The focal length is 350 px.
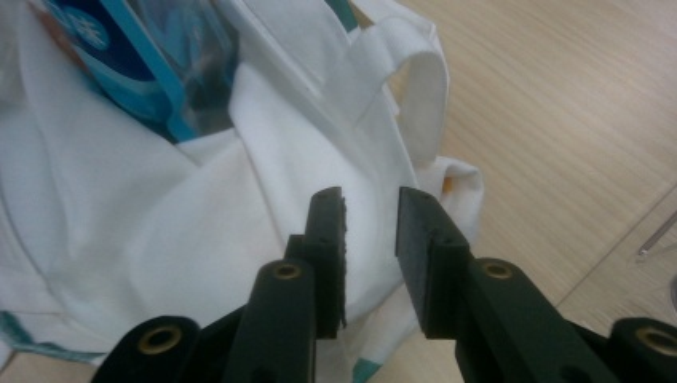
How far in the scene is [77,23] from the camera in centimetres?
11.9

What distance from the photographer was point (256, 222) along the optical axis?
0.159m

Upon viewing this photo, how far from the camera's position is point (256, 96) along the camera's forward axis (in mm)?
170

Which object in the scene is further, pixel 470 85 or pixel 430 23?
pixel 430 23

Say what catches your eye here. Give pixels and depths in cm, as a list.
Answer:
- bag (160, 232): 15.4 cm

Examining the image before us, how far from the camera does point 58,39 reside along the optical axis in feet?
0.572

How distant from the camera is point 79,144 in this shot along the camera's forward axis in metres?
0.153

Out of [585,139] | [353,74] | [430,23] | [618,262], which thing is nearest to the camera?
[353,74]

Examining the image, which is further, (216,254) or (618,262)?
(618,262)

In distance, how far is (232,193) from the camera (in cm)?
15.7

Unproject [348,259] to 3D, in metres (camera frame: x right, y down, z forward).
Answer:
(0.004, 0.027, 0.138)

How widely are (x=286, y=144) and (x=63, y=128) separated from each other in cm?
10.4

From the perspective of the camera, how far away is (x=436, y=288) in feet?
0.243

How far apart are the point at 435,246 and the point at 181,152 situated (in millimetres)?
130

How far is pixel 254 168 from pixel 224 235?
0.033 meters

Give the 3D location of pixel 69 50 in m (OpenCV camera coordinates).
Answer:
(-0.133, -0.070, 0.170)

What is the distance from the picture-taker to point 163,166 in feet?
0.509

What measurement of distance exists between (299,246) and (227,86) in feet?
0.423
